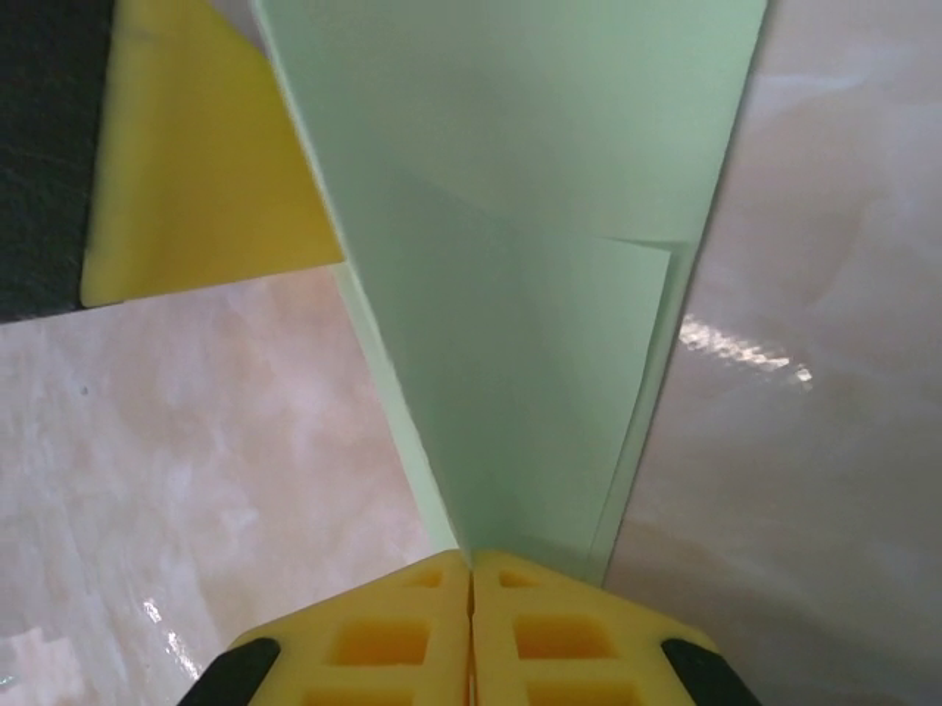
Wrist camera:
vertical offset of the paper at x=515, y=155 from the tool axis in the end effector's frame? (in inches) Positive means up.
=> 2.4
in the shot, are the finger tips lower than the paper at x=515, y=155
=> yes
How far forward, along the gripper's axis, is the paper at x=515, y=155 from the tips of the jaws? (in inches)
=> 1.4
